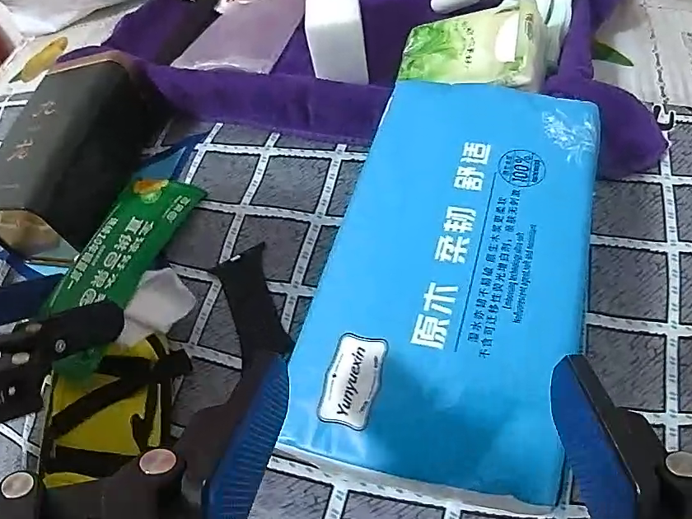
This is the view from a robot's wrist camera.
Q1. Would the blue tissue pack be cut away before the middle if you cropped the photo bit by bit from its right side? Return JSON.
A1. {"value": "yes"}

Q2. Does the blue tissue pack fail to be farther from the lens than the white sponge block at pixel (x=336, y=18)? Return JSON.
A2. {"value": "yes"}

Q3. Turn the image upside down: which of the blue tissue pack or the white sponge block at pixel (x=336, y=18) would now appear lower? Return JSON.
A3. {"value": "the white sponge block"}

Q4. If you index the photo as a matrix with rows counted from the top, does the green tissue packet at pixel (x=474, y=51) sit in a later row than the blue tissue pack? Return JSON.
A4. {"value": "no"}

Q5. In a depth map coloured red for near and blue for far, would the green tissue packet at pixel (x=474, y=51) be bluer than the blue tissue pack? Return JSON.
A5. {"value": "yes"}

Q6. If the white sponge block at pixel (x=336, y=18) is to end up where the green tissue packet at pixel (x=474, y=51) is now, must it go right or left in the camera view? Return JSON.
A6. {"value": "right"}

